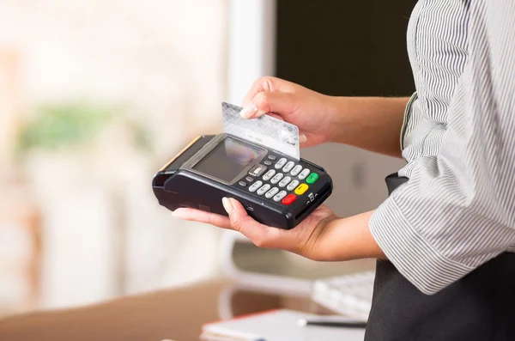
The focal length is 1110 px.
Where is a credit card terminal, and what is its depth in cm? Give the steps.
Position in the image: (241, 180)
Edge pixels: (159, 172), (330, 191)
Size in the image = √((330 - 159)² + (191 - 172)²) = 172 px
Actual size ≈ 18.5 cm
Distance = focal length × actual size / size in the image = 1110 × 18.5 / 172 = 119.4 cm
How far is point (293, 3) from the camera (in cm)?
182.9
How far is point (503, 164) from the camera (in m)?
1.017
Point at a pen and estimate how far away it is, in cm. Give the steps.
Position in the image: (331, 324)
Edge pixels: (297, 322), (366, 325)
Size in the image = √((366 - 297)² + (325 - 322)²) = 69 px
Actual size ≈ 9.0 cm
Distance = focal length × actual size / size in the image = 1110 × 9.0 / 69 = 144.8 cm
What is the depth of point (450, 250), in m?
1.038
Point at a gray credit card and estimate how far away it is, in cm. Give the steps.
Position in the image: (262, 130)
Edge pixels: (222, 114), (299, 146)
Size in the image = √((299 - 222)² + (146 - 114)²) = 83 px
Actual size ≈ 9.2 cm
Distance = focal length × actual size / size in the image = 1110 × 9.2 / 83 = 123.0 cm
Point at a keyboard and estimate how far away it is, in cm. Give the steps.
Position in the image: (346, 294)
Edge pixels: (312, 292), (371, 295)
Size in the image = √((371 - 312)² + (295 - 292)²) = 59 px
Actual size ≈ 8.6 cm
Distance = focal length × actual size / size in the image = 1110 × 8.6 / 59 = 161.8 cm
